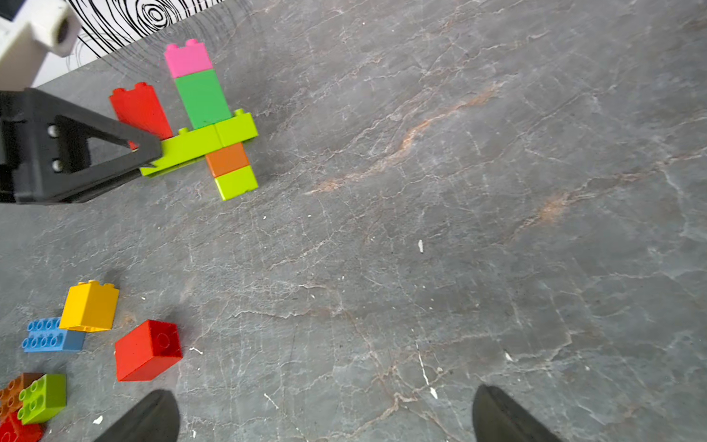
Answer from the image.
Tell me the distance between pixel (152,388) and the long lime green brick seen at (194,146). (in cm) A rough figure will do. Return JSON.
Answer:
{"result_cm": 20}
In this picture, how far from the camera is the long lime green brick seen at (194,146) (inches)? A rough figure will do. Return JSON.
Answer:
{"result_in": 10}
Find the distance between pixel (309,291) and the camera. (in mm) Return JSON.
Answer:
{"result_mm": 252}
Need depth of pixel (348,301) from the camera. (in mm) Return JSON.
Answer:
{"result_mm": 239}
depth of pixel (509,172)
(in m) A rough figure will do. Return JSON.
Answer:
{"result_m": 0.24}
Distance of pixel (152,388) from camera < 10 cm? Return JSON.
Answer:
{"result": false}
